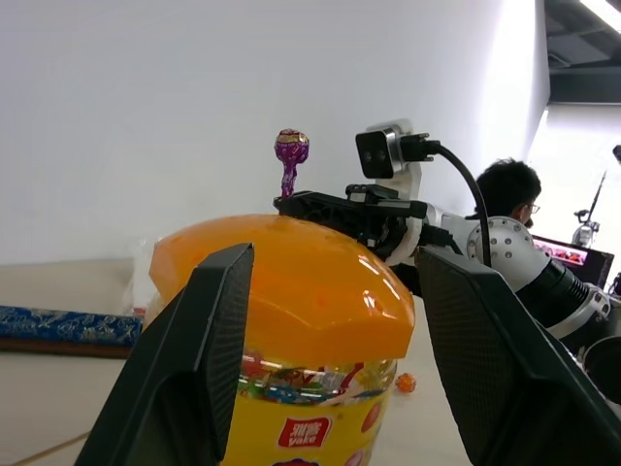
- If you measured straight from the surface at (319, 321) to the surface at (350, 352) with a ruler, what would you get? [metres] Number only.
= 0.022
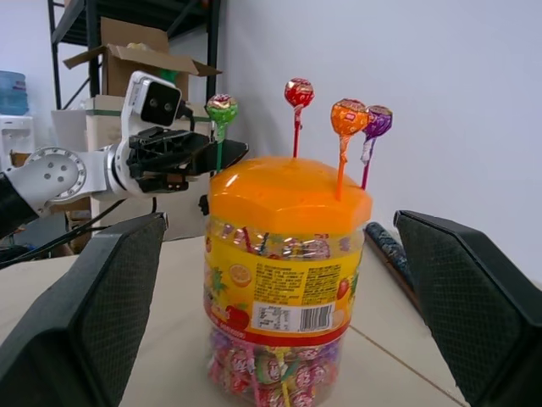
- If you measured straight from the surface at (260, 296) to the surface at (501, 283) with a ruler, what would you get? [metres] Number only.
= 0.210
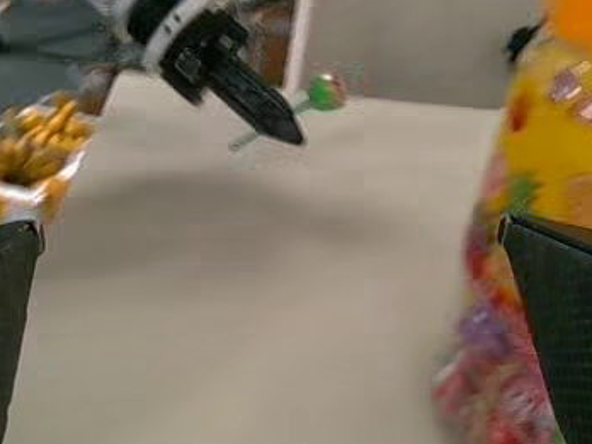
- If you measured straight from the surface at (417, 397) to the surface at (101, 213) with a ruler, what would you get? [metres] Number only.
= 0.223
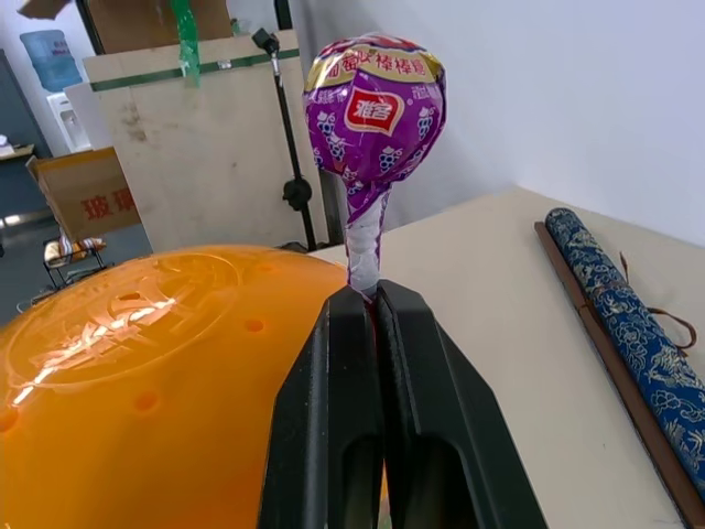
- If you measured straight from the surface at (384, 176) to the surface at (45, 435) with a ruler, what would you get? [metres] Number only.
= 0.097
